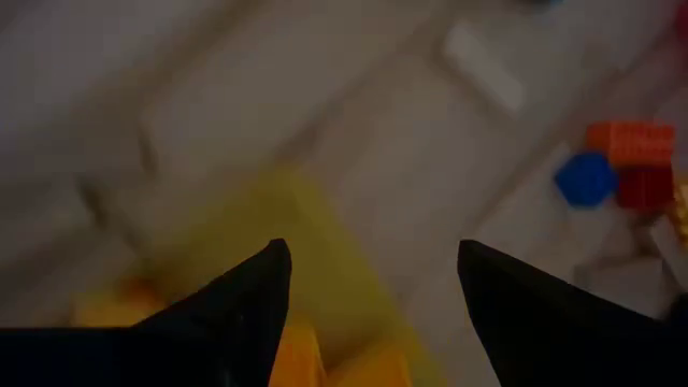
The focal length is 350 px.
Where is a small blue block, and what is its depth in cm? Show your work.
Position in the image: (586, 178)
Edges: (563, 195), (610, 164)
Span in pixels = sqrt((610 - 563)**2 + (195 - 164)**2) = 56 px
True span ~ 4.1 cm
Depth = focal length * true span / span in pixels = 350 * 4.1 / 56 = 25.6 cm
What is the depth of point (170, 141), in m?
0.20
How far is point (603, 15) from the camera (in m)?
0.28
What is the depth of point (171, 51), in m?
0.20
